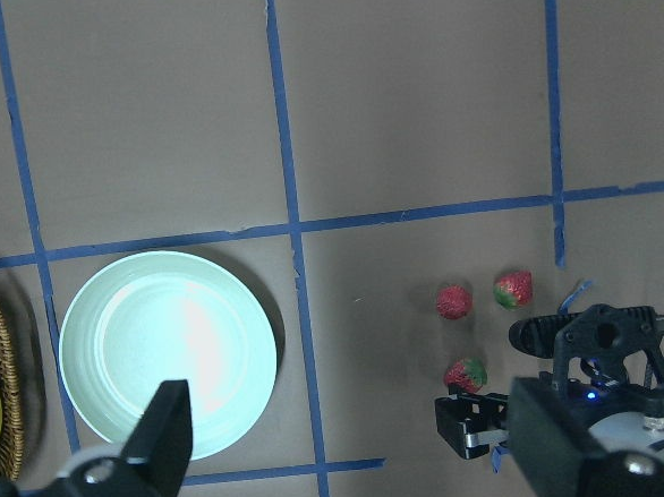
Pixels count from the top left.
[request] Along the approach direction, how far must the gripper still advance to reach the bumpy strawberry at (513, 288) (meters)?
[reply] 0.303m
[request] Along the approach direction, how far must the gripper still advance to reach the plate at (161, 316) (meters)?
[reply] 0.321m
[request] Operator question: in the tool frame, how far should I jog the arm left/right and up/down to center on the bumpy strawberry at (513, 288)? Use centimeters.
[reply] 15.9cm to the right / 4.5cm down
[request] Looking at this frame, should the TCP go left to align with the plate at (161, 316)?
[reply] yes
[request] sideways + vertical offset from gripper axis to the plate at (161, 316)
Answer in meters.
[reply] 0.157m to the left / 0.078m down
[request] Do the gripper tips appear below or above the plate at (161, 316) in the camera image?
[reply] below
